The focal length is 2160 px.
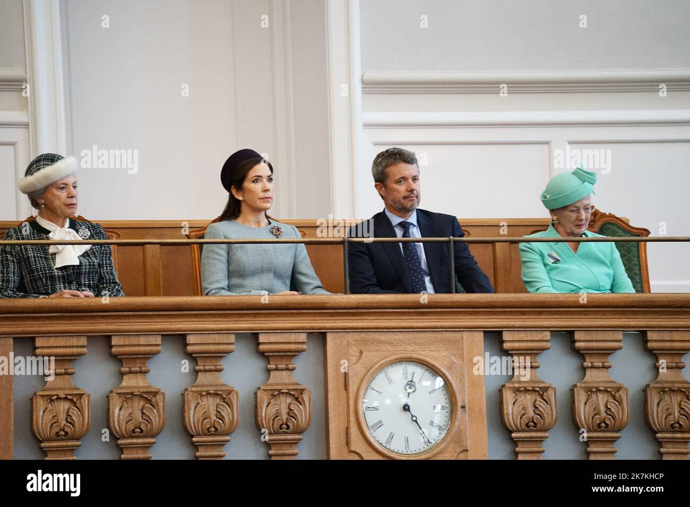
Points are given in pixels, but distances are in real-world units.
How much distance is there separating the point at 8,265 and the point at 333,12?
15.6ft

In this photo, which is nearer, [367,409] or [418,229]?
[367,409]

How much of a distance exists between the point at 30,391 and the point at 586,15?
6.96 meters

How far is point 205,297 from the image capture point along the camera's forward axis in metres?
7.36

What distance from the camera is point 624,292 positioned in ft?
27.0

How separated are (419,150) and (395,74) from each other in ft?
1.55

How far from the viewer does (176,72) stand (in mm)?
13102

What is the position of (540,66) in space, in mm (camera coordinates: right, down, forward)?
(1198, -1150, 13211)

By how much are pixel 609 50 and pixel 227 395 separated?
6620 mm

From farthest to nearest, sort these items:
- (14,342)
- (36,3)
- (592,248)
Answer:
(36,3)
(592,248)
(14,342)

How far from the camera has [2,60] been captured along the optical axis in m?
12.2

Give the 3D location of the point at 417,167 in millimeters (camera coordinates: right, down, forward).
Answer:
(298, -355, 8867)

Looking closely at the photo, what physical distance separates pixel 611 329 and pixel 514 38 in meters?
5.81

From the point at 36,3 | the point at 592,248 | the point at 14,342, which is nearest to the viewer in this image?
the point at 14,342

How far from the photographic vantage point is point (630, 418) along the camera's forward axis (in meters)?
7.55

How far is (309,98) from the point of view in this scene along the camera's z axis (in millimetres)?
12828

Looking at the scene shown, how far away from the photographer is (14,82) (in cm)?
1222

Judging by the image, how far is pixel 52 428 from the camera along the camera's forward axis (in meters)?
7.04

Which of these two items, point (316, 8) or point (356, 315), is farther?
point (316, 8)

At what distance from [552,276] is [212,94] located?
509cm

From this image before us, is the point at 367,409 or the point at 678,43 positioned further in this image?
the point at 678,43

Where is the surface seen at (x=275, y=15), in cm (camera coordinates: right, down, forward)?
(-42, -144, 1308)

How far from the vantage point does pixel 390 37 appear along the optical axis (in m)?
13.0
